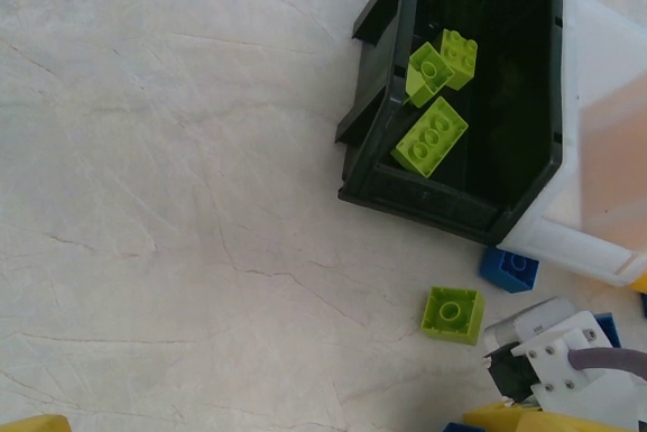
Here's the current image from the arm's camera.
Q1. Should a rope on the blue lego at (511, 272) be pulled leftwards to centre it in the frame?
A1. yes

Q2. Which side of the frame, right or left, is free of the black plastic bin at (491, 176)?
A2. left

